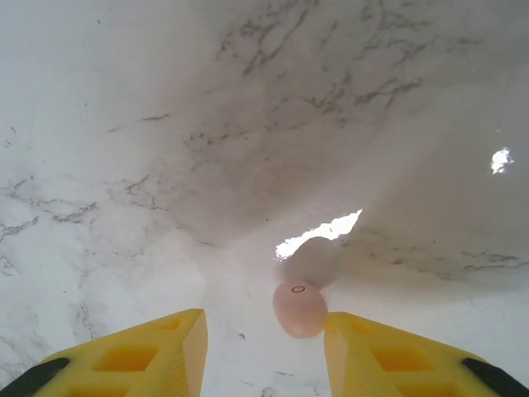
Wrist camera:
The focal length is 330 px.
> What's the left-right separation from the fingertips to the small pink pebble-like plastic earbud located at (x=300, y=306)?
right: 11 millimetres
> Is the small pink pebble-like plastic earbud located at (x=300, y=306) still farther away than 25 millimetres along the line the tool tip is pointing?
no
